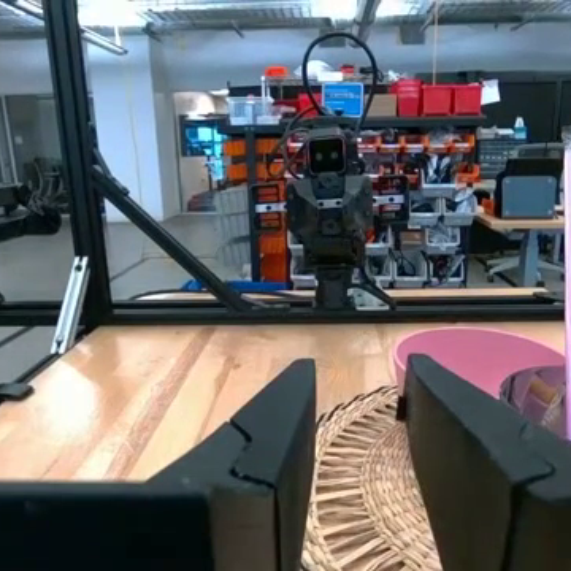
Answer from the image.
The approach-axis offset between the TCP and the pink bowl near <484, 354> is 13.5 in.
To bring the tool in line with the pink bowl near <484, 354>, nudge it right.
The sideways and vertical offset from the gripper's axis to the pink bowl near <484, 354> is 6.3 in to the right and 6.9 in down.
